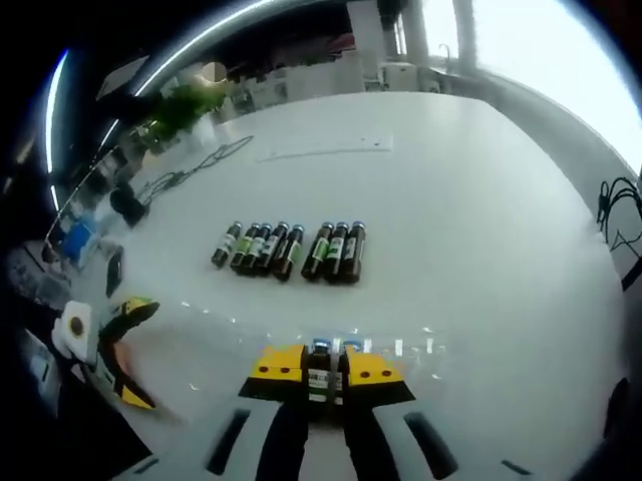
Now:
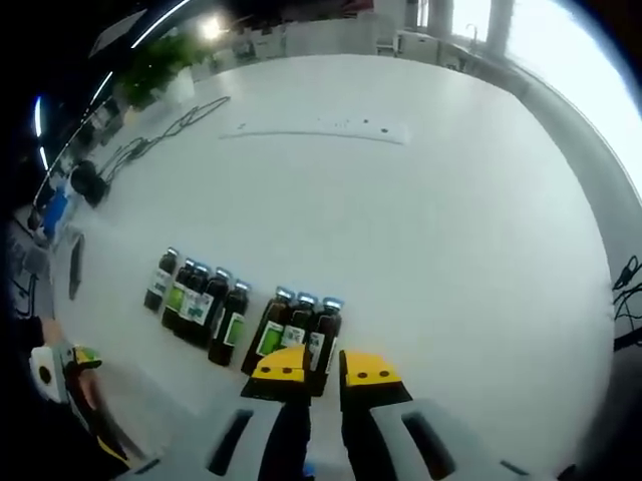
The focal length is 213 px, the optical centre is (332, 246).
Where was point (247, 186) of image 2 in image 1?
[289, 185]
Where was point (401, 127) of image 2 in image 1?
[389, 138]
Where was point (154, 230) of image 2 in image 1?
[213, 222]
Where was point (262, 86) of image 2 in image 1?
[278, 126]
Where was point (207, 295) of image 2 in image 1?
[272, 237]
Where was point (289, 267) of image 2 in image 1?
[327, 218]
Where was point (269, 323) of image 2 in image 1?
[319, 240]
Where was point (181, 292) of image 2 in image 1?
[249, 242]
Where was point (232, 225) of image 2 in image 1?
[283, 206]
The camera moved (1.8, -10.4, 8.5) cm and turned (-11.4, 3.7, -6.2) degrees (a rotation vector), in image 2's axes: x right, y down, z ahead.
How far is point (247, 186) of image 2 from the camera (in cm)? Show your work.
In image 1: (289, 185)
Lens distortion: too large to triangulate
Depth by eye ≈ 21.5 cm
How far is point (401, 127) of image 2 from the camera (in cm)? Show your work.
In image 1: (389, 138)
Lens distortion: too large to triangulate
Depth by eye ≈ 25.0 cm
